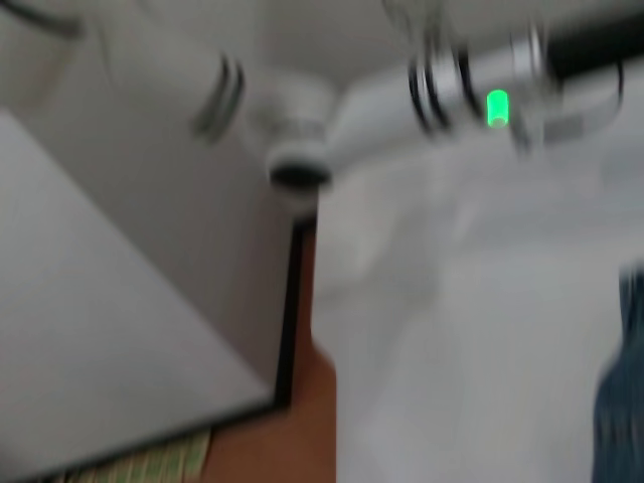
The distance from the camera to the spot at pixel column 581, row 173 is 45.6 centimetres.
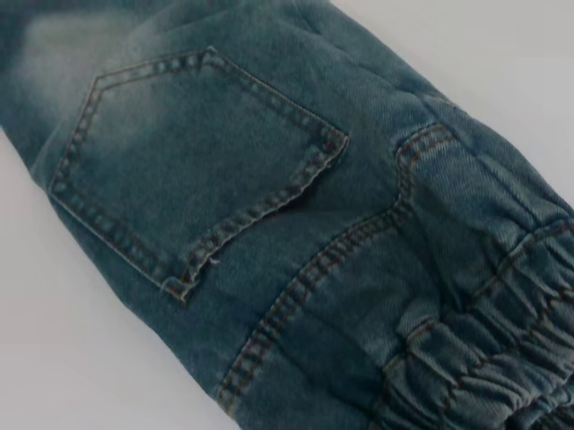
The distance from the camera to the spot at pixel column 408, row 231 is 24.1 centimetres.
